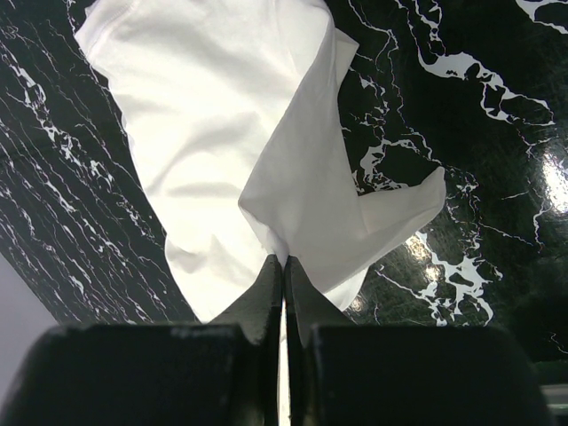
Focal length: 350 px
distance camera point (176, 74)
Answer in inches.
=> 11.5
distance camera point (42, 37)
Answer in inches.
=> 15.2
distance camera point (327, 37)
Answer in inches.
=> 8.7
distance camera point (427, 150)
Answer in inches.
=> 9.5
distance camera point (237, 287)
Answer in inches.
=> 14.2
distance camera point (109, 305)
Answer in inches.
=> 24.1
